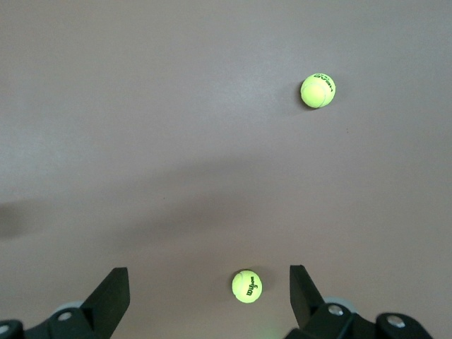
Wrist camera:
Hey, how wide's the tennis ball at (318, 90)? 6.5cm
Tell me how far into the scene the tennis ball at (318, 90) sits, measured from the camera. 52.6cm
